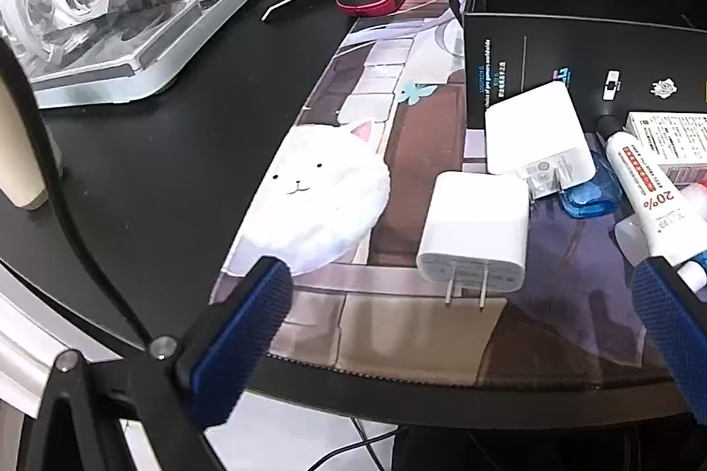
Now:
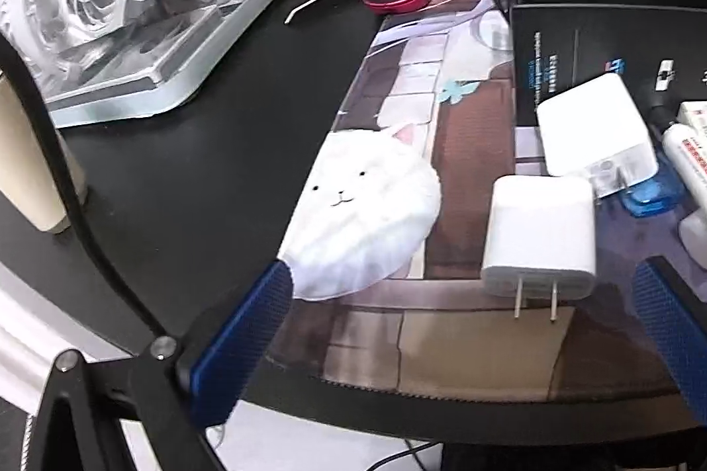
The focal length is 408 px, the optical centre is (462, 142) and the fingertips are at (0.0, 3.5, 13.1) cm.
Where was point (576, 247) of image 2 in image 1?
[508, 241]
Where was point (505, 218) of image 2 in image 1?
[444, 210]
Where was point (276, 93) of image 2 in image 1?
[247, 87]
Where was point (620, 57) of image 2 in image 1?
[567, 66]
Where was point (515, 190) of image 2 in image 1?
[455, 185]
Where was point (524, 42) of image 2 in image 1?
[475, 47]
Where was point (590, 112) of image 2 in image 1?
[531, 116]
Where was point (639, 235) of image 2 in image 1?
[575, 235]
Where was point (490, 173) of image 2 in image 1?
[436, 170]
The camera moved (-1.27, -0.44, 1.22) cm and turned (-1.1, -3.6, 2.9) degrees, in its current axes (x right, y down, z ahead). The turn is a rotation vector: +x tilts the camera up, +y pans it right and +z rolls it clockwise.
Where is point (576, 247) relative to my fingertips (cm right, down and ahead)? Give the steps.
Match in image 1: (508, 241)
Lens distortion: too large to triangulate
Depth by eye ≈ 13.8 cm
Right of the camera ≈ 4.1 cm
Down from the camera ≈ 3.8 cm
Offset = (right, down, depth) - fingertips = (4.1, 3.8, 13.8) - (0.0, 3.5, 13.1) = (4.1, 0.3, 0.7) cm
Between the fingers? maybe
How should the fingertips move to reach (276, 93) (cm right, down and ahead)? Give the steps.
Match in image 1: (247, 87)
Lens distortion: too large to triangulate
Depth by eye ≈ 28.1 cm
Right of the camera ≈ -14.0 cm
Down from the camera ≈ -3.7 cm
Offset = (right, down, depth) - fingertips = (-14.0, -3.7, 28.1) - (0.0, 3.5, 13.1) = (-14.0, -7.2, 15.0) cm
Between the fingers? no
